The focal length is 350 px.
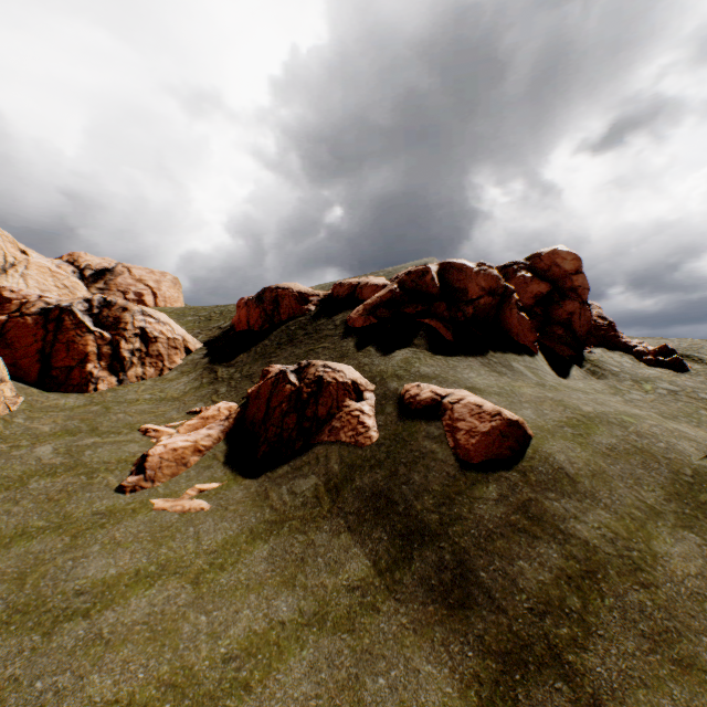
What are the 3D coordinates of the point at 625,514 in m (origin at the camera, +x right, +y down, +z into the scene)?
(7.55, 4.45, 9.80)

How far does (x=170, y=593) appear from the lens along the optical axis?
29.2 feet

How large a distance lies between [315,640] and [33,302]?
25.3 meters

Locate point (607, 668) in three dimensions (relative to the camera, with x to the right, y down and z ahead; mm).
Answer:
(4900, 6095, 6832)

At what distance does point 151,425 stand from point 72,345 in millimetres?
8848

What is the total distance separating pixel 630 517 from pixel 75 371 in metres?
26.0

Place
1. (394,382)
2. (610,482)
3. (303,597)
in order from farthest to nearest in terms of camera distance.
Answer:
1. (394,382)
2. (610,482)
3. (303,597)

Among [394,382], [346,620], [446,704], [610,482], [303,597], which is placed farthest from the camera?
[394,382]

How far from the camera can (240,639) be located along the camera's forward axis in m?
7.91

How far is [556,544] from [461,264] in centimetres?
1679

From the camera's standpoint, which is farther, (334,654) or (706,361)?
(706,361)

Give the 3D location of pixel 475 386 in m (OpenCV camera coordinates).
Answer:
(5.40, 1.44, 15.64)

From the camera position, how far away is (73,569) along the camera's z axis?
9398 mm

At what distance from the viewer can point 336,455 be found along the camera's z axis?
13.1 meters

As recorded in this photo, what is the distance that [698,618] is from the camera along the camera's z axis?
7.64 meters

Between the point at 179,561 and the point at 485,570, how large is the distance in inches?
322

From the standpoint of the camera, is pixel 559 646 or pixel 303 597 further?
pixel 303 597

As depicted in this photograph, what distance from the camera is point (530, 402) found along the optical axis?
1468 cm

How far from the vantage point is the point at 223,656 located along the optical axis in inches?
298

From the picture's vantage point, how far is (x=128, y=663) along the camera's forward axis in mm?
7359

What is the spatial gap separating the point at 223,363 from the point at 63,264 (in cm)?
4285

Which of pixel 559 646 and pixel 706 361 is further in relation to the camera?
pixel 706 361

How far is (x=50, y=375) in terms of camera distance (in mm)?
19906
